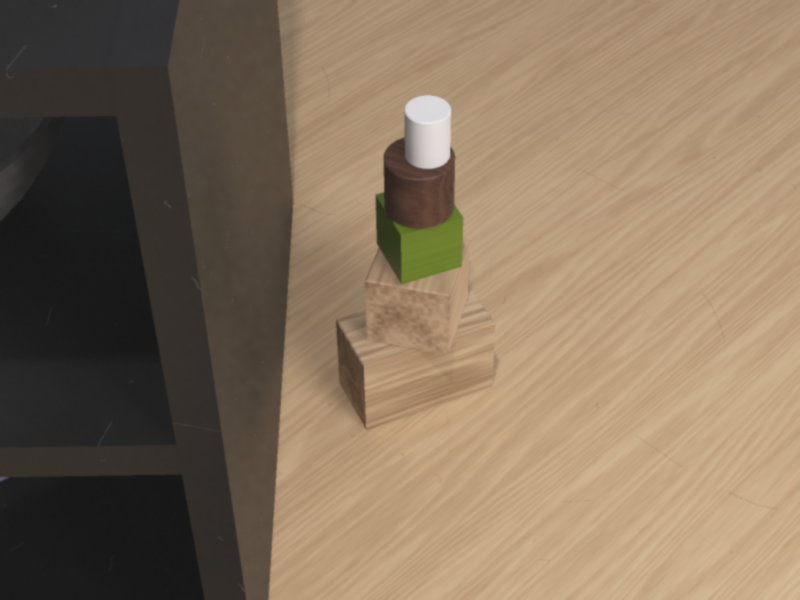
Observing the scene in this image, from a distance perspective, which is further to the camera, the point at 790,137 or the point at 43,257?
the point at 790,137

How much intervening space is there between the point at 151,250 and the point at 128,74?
0.06 metres

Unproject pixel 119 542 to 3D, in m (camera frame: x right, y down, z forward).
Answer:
(-0.116, 0.100, 0.604)

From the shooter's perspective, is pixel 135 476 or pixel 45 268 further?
pixel 135 476

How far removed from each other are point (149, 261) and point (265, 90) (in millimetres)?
234

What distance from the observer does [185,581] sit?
0.59 m

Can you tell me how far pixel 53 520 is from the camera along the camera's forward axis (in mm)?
612

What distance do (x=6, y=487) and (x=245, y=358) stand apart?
163 millimetres

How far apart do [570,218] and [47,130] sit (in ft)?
1.16

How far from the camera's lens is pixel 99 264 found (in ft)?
1.69

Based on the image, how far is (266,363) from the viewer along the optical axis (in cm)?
60.6

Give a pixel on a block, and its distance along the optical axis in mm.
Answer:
[412,372], 651 mm

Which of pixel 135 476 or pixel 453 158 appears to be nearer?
pixel 453 158

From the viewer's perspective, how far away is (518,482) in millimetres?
642

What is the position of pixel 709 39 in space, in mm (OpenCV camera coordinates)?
(187, -157, 881)

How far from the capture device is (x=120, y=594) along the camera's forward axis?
23.05 inches

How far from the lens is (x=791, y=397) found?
676 mm

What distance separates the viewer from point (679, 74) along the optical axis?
2.810 ft
